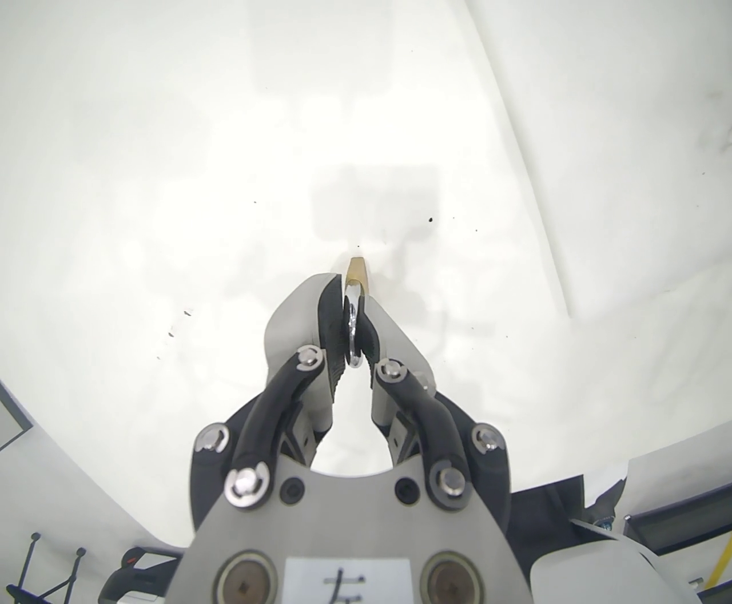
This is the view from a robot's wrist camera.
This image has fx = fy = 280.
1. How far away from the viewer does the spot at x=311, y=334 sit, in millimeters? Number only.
92
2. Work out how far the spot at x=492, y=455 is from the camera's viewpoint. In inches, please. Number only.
3
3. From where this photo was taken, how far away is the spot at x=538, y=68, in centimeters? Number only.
12
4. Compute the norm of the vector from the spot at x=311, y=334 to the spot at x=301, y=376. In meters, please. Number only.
0.02
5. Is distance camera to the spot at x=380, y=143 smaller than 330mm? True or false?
True.
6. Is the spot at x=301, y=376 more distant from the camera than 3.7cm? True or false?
True.
